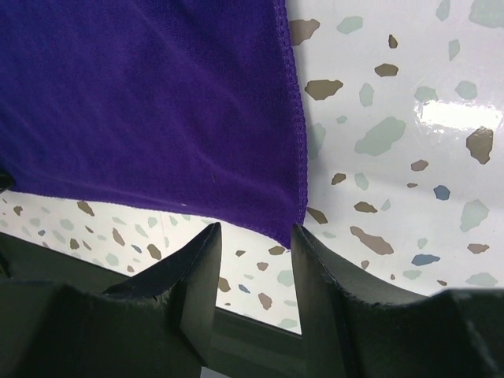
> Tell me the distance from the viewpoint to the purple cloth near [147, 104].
approximately 197 mm
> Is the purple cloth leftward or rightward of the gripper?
left
